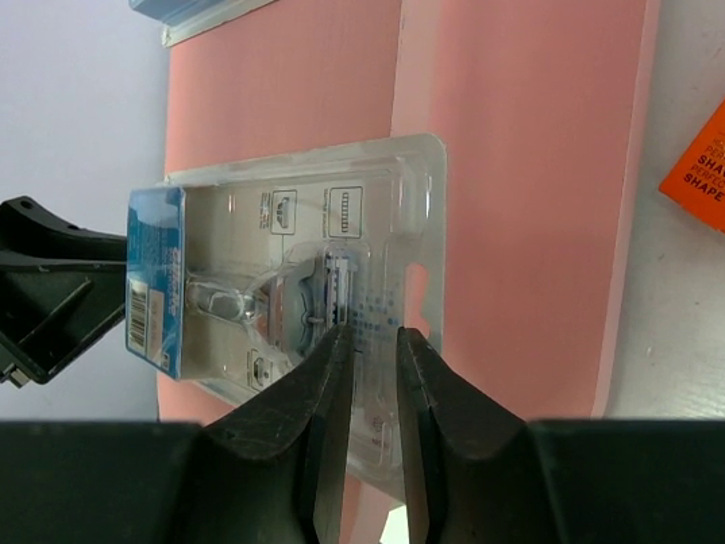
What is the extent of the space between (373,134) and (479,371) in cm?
21.6

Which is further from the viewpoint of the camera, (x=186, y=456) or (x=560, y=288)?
(x=560, y=288)

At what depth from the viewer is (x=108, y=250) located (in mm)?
324

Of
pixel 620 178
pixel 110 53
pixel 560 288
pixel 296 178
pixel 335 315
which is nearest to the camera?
pixel 335 315

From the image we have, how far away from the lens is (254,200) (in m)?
0.199

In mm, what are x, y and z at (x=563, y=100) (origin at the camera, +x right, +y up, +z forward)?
(111, 94, 287)

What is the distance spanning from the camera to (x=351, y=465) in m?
0.157

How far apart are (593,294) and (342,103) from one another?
0.180 m

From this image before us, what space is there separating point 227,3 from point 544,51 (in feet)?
0.572

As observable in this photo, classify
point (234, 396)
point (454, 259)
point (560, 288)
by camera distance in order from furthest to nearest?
point (454, 259) → point (560, 288) → point (234, 396)

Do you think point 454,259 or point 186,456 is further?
point 454,259

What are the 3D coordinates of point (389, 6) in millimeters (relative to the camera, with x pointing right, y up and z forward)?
(8, 78, 154)

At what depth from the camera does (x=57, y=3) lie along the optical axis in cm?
65.3

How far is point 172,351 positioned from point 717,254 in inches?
10.27

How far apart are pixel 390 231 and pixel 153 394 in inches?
30.48

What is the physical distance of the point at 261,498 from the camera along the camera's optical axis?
5.0cm

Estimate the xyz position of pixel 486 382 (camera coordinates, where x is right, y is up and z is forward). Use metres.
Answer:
(0.077, -0.069, 0.329)

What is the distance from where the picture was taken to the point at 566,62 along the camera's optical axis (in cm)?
28.5

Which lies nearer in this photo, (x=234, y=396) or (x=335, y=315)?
(x=335, y=315)

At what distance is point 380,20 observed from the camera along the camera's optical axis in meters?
0.157

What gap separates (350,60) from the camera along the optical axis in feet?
0.546

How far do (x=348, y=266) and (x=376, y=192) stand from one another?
0.023 meters

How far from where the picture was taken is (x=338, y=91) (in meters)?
0.170
